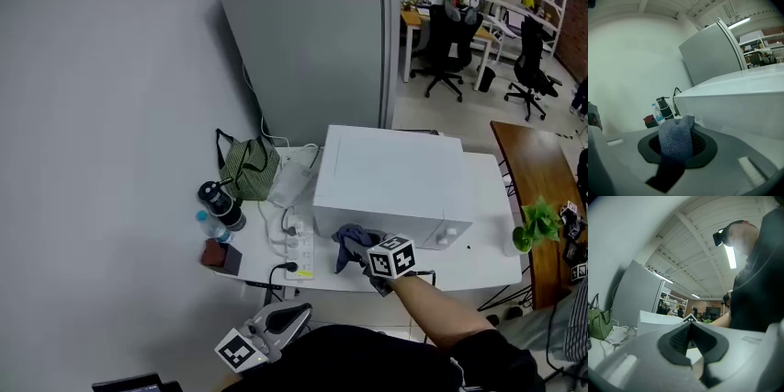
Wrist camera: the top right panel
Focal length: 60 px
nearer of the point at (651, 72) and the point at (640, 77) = point at (640, 77)
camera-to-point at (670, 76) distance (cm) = 62.4
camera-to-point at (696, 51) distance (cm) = 49.1
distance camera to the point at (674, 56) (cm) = 66.0
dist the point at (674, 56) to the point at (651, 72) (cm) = 38.9
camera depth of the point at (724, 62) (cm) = 41.3
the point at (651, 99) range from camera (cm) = 48.7
